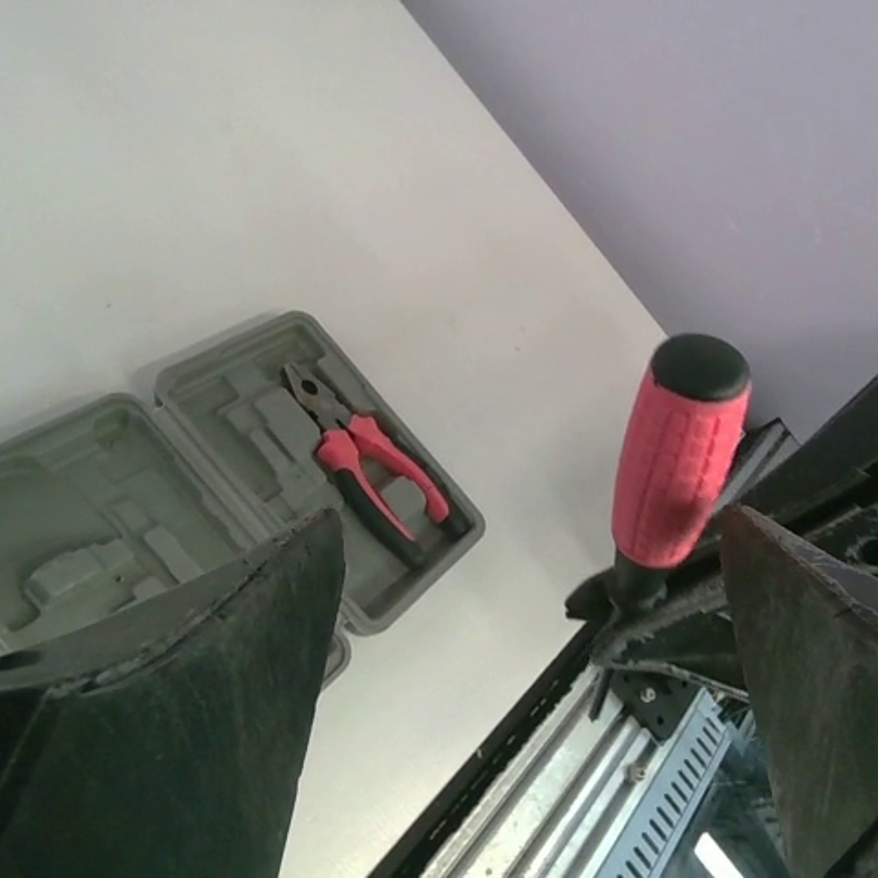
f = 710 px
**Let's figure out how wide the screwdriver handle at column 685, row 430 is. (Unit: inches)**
It measures about 0.9 in.

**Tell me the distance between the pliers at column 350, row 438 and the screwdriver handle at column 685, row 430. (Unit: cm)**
I'd say 37.0 cm.

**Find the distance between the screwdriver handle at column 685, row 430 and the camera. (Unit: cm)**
Maybe 13.5 cm.

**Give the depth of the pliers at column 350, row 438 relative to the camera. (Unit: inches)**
It's 18.5 in away.

